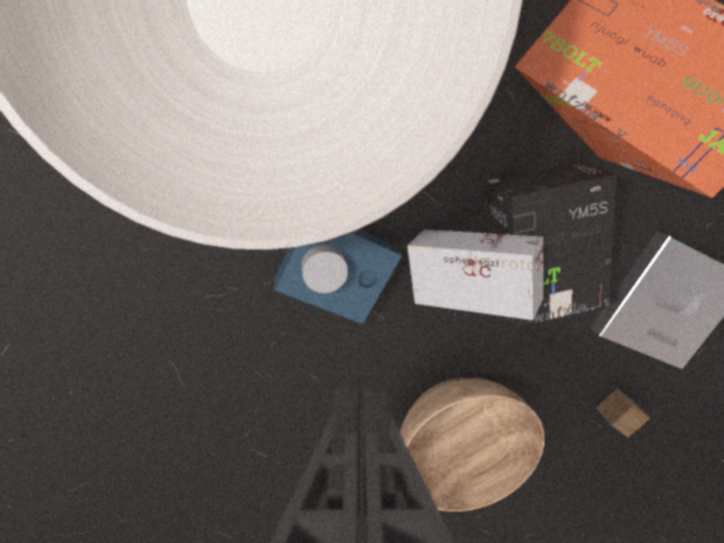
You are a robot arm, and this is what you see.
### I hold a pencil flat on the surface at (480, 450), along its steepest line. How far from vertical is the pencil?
~36 degrees

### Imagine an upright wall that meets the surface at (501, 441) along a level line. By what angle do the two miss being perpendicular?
~58 degrees

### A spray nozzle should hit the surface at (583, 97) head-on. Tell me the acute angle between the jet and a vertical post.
~47 degrees

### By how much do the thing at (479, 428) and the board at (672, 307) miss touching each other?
~80 millimeters

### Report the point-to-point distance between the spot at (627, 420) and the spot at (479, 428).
~121 millimeters

